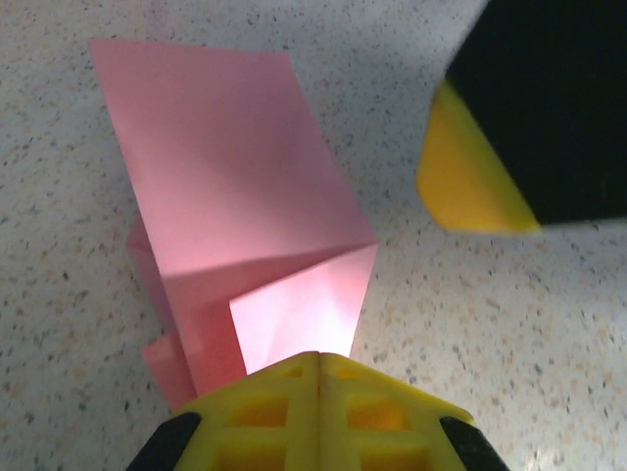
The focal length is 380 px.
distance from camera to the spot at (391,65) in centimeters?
Approximately 23.1 centimetres.
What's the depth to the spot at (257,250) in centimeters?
It's roughly 15.7 centimetres from the lens.
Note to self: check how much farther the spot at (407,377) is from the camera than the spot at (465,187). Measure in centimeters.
Close to 6.9 centimetres.
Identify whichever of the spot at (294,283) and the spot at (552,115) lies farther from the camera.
The spot at (294,283).
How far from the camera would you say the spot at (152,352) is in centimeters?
That's 14.4 centimetres.
